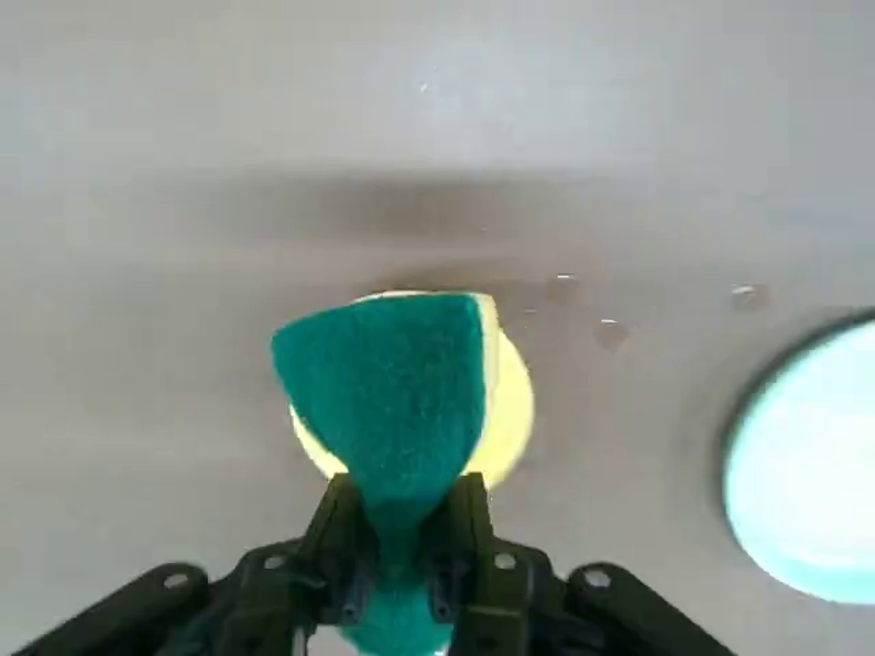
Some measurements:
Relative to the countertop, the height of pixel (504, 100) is 0.0 cm.
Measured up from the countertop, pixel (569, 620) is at 21.1 cm.
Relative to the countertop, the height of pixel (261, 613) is 21.9 cm.
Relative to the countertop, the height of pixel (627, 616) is 21.5 cm.
